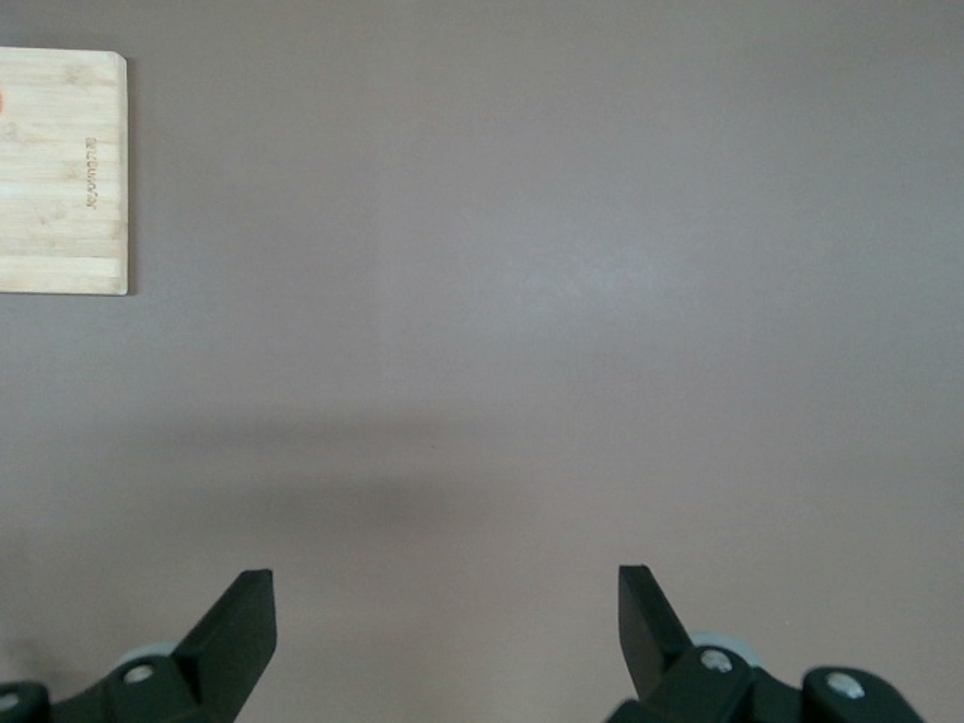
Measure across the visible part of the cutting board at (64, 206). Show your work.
Real size ≈ 24.2 cm
Edge pixels: (64, 50), (64, 292)
Size in pixels = 292 − 50 = 242 px
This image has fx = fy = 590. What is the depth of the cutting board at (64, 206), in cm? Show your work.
Depth = focal length × real size ÷ size in pixels = 590 × 24.2 ÷ 242 = 59.0 cm
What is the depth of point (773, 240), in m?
0.60
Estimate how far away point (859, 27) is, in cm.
59.2
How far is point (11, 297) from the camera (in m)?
0.60
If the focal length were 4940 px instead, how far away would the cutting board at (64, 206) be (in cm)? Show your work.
Depth = focal length × real size ÷ size in pixels = 4940 × 24.2 ÷ 242 = 494.0 cm
